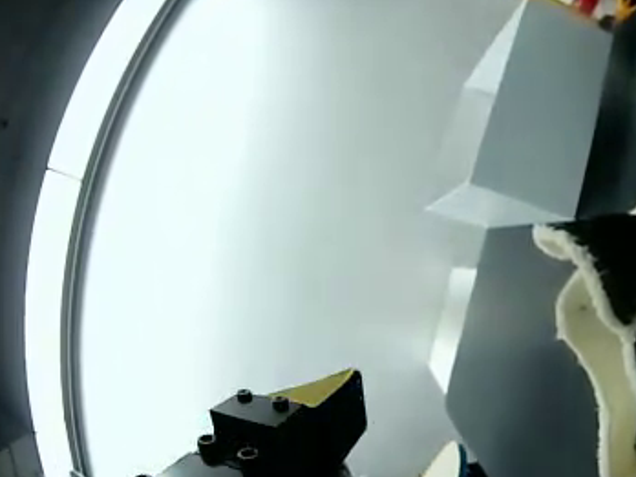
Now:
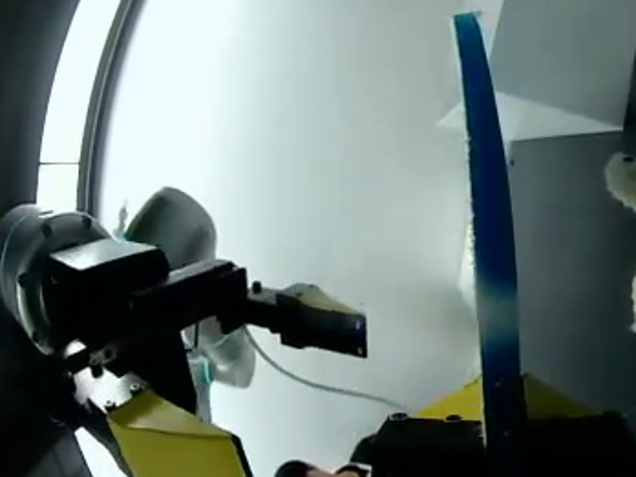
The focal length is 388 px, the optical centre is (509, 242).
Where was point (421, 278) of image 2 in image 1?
[394, 353]
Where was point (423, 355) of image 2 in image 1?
[390, 426]
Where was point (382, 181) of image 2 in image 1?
[366, 258]
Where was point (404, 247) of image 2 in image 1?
[381, 322]
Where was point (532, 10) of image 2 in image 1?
[510, 124]
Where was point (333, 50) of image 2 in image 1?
[333, 127]
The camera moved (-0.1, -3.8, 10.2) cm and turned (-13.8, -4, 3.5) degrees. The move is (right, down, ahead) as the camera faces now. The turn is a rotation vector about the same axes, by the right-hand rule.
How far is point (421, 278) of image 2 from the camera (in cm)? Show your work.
In image 1: (394, 353)
Lens distortion: too large to triangulate
Depth ≈ 153.4 cm
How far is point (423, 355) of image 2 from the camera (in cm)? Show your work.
In image 1: (390, 426)
Lens distortion: too large to triangulate
Depth ≈ 158.6 cm
